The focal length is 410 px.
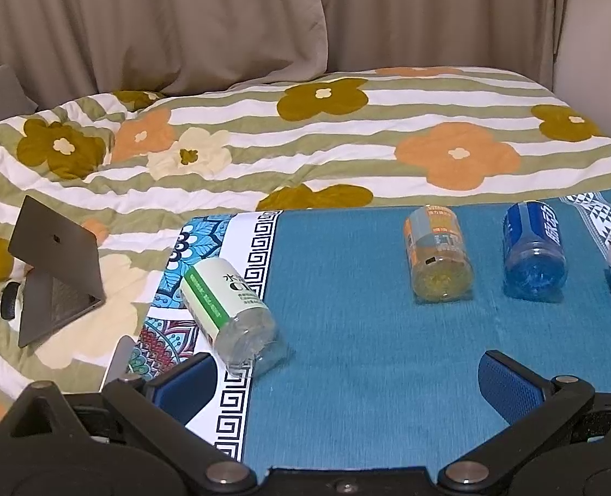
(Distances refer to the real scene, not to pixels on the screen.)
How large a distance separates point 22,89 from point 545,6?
6.754ft

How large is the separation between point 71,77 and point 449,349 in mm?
1652

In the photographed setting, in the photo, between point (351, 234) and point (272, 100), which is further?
point (272, 100)

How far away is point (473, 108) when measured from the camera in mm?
1004

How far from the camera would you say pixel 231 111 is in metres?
1.15

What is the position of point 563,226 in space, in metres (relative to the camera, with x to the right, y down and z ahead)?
(0.309, -0.029, 0.420)

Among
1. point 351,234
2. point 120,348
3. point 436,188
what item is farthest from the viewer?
point 436,188

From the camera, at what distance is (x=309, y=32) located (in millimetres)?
1181

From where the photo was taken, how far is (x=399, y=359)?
34.0cm

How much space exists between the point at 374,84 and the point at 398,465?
42.42 inches

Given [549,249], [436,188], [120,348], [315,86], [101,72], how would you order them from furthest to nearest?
[101,72]
[315,86]
[436,188]
[120,348]
[549,249]

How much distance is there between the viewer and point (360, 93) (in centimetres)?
109.7

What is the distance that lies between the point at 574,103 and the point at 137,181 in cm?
141.7

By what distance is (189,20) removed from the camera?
1.23 metres

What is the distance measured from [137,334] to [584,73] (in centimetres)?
145.2

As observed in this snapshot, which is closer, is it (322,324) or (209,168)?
(322,324)

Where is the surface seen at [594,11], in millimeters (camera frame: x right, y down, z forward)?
(868, -758, 862)

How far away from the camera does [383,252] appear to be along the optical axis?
435 millimetres

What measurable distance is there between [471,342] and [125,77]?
1.58 metres

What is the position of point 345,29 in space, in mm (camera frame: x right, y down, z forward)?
(126, -778, 1295)

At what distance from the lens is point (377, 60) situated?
136.7 centimetres

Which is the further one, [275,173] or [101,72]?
[101,72]

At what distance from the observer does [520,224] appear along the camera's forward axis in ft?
1.18
